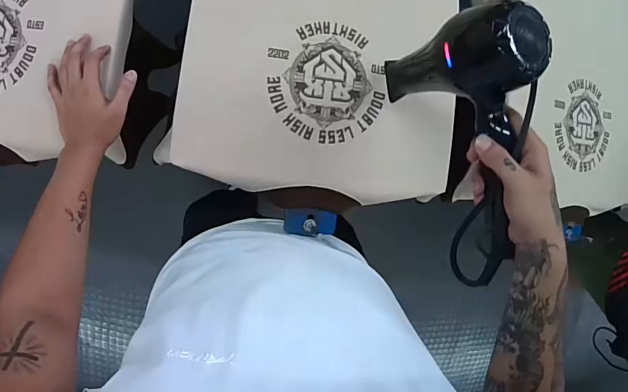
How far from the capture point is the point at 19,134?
20.06 inches

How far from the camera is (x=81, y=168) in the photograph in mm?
452

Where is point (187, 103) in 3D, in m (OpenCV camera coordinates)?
(-0.167, -0.121, 0.541)

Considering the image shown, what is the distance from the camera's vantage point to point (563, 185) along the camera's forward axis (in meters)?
0.688

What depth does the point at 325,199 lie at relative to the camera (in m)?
0.618

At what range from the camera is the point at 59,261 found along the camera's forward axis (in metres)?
0.378

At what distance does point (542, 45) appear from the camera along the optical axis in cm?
31.8

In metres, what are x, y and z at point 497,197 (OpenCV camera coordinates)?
(0.181, 0.008, 0.395)

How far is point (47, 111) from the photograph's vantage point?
19.95 inches

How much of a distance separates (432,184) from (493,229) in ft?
0.780

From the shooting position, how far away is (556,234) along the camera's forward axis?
350 millimetres

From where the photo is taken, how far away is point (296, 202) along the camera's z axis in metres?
0.612

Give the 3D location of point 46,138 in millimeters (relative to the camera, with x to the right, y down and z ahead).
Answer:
(-382, -69, 524)
